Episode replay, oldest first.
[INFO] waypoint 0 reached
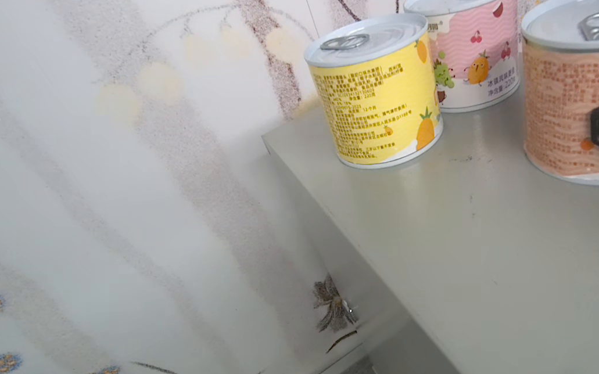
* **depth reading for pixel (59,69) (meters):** 0.380
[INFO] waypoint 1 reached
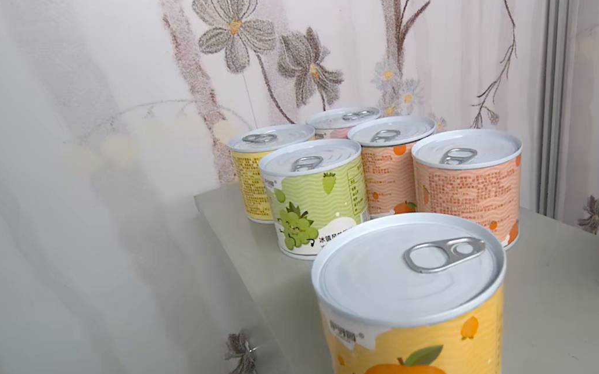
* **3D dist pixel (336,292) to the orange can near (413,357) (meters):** 0.032
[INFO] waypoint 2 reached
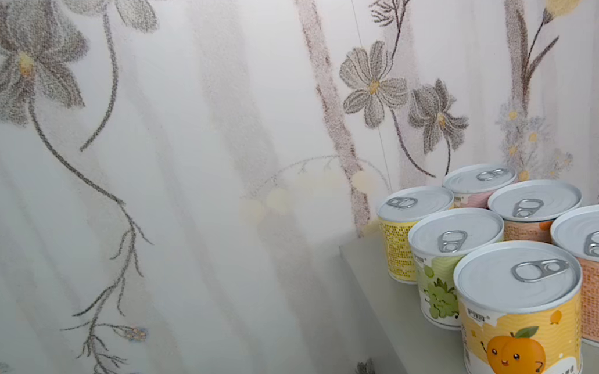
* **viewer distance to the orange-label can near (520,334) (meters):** 0.181
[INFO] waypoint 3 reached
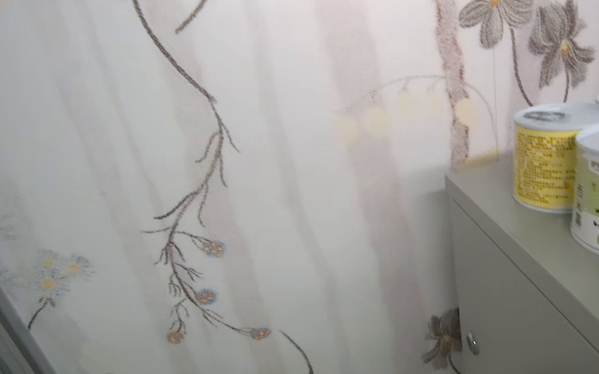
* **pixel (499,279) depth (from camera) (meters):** 0.283
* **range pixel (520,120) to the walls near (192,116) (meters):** 0.333
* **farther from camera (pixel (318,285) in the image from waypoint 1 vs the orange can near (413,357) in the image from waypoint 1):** pixel (318,285) in the image from waypoint 1
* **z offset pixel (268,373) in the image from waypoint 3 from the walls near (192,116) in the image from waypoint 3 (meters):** 0.098
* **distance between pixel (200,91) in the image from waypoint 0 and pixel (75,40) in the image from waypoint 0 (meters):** 0.094
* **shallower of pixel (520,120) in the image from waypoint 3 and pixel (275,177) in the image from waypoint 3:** pixel (520,120) in the image from waypoint 3
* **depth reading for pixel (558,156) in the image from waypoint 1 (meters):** 0.754
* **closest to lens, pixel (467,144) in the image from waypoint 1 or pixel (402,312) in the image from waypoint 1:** pixel (402,312) in the image from waypoint 1
